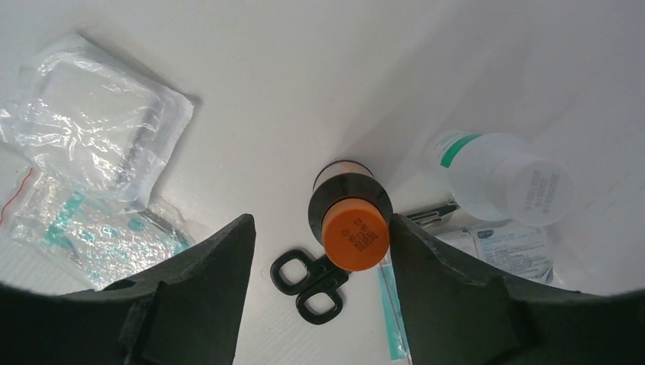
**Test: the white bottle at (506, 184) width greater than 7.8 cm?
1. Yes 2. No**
2

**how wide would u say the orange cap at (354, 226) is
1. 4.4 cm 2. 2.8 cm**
2

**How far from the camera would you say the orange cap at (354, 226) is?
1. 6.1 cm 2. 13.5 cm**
2

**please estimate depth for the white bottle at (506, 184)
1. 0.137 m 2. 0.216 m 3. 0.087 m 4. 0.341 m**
1

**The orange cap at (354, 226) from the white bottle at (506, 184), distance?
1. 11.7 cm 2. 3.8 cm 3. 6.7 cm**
3

